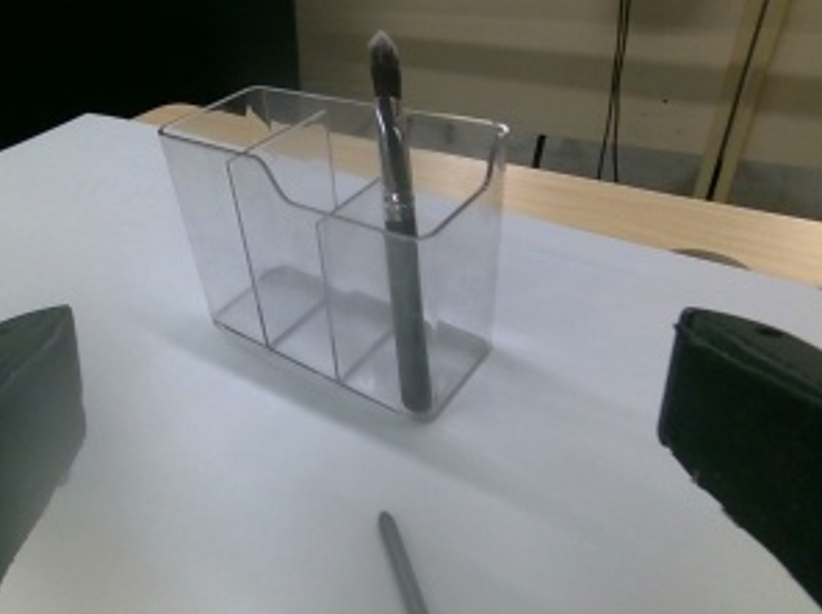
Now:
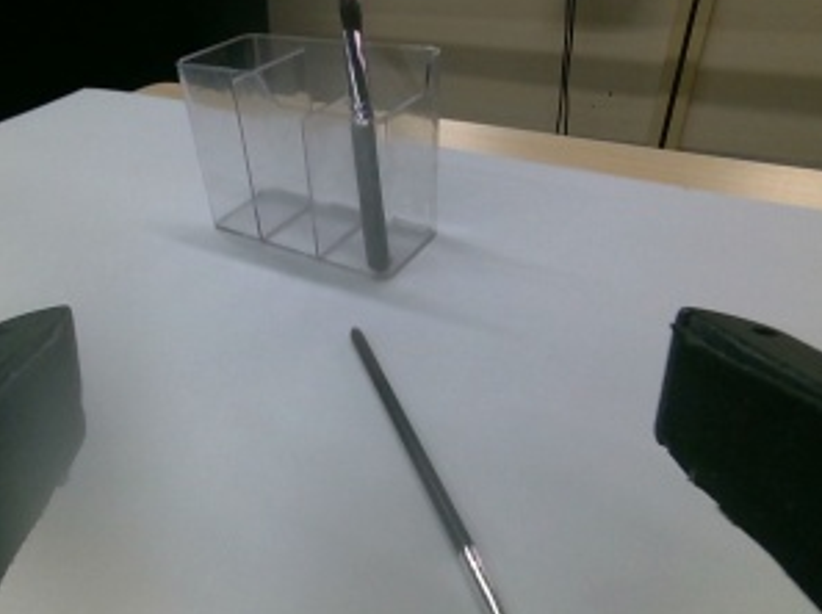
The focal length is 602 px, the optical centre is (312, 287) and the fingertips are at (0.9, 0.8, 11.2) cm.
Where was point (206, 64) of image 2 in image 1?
[195, 136]
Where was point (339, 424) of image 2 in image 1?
out of view
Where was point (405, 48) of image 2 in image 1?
[460, 119]
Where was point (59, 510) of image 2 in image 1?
out of view
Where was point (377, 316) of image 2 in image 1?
[414, 486]
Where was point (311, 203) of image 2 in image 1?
[328, 293]
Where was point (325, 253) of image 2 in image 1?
[347, 374]
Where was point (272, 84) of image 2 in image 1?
[282, 158]
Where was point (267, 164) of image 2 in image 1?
[270, 246]
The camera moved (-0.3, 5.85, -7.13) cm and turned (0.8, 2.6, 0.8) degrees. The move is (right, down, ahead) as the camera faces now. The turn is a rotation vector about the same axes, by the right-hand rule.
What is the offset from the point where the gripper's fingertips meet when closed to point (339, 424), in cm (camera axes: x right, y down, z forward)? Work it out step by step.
Match in image 1: out of view, so can't triangulate
Depth by eye ≈ 22.9 cm
Right of the camera = (x - centre x) * depth / focal length = (339 - 312) * 22.9 / 602 = 1.0 cm
Down from the camera = (y - centre y) * depth / focal length = (424 - 287) * 22.9 / 602 = 5.2 cm
From the fingertips = (right, down, depth) - fingertips = (1.0, 5.2, 22.9) - (0.9, 0.8, 11.2) = (0.1, 4.4, 11.7) cm
If I closed now, would that point be between the fingertips? no
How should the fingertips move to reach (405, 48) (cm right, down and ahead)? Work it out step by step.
Match in image 1: (460, 119)
Lens distortion: small
Corrected for the turn = (460, 119) rotated by (-0.8, -2.6, -0.8) degrees = (429, 128)
Parallax in y = 128 - 48 = 80 px
Pixels from centre = 128 - 287 = -159 px
Depth = (focal length * move down - pixels from centre * move ahead) / parallax = (602 * 5.85 - (-159) * (-7.13)) / 80 = (3521.7 - 1133.67) / 80 = 2388.03 / 80 = 29.9 cm
Right of the camera = (x - centre x) * depth / focal length = (405 - 312) * 29.9 / 602 = 4.6 cm
Down from the camera = (y - centre y) * depth / focal length = (48 - 287) * 29.9 / 602 = -11.9 cm
From the fingertips = (right, down, depth) - fingertips = (4.6, -11.9, 29.9) - (0.9, 0.8, 11.2) = (3.7, -12.7, 18.7) cm
If I closed now, would that point be between the fingertips? no
